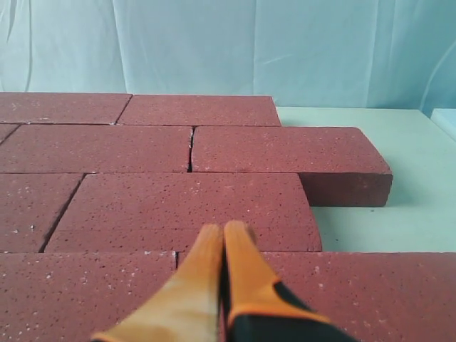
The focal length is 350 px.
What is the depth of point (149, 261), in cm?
28.2
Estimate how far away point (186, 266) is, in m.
0.087
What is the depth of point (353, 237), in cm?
38.8
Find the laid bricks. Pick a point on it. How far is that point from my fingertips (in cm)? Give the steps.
Where the fingertips would meet: at (225, 249), depth ≈ 12.0 cm
Laid bricks: at (186, 203), depth ≈ 34.7 cm
Ahead = object depth - fingertip depth = 34.7 - 12.0 = 22.7 cm
Right of the fingertips ≈ -4.0 cm
Down from the fingertips ≈ 1.5 cm
Total distance = √(ahead² + right² + down²) = √(22.7² + (-4.0)² + 1.5²) = 23.1 cm
